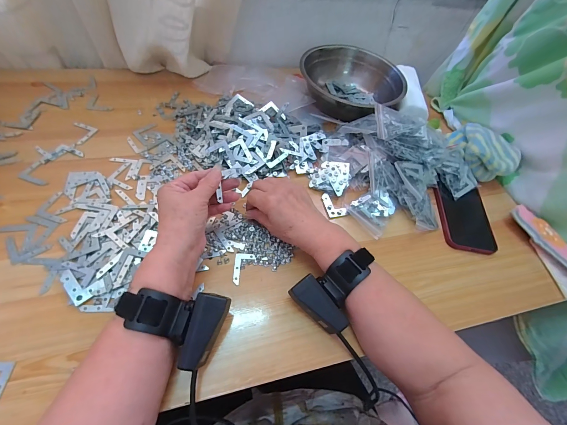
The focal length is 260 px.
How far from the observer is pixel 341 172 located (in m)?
0.438

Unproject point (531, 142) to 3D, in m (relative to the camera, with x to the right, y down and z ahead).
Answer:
(0.434, -0.122, 0.461)

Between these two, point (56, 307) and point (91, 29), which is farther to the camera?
point (91, 29)

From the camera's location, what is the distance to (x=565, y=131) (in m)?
0.421

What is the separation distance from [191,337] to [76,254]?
19.7cm

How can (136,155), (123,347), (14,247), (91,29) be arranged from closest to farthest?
(123,347) → (14,247) → (136,155) → (91,29)

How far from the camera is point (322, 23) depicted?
1.929 ft

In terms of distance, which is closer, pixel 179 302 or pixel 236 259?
pixel 179 302

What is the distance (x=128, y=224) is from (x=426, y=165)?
1.502 feet

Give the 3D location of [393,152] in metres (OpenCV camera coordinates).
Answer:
(0.182, -0.099, 0.436)

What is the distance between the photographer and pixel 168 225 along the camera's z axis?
27.0 cm

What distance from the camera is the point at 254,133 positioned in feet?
1.440

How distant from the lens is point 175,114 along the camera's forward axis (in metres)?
0.494

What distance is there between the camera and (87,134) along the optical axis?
449 millimetres

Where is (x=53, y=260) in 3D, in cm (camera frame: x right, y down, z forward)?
(-28.1, 5.9, 32.2)

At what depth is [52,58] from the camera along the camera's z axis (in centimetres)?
54.3

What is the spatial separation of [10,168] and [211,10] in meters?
0.433

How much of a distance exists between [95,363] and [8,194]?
32.0 cm

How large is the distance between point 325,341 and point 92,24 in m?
0.639

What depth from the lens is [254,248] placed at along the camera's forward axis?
0.359 m

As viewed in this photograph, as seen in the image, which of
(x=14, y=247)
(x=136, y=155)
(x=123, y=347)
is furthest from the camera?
(x=136, y=155)

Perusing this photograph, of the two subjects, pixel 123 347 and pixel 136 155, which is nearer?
pixel 123 347

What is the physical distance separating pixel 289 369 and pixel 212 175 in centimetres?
23.7
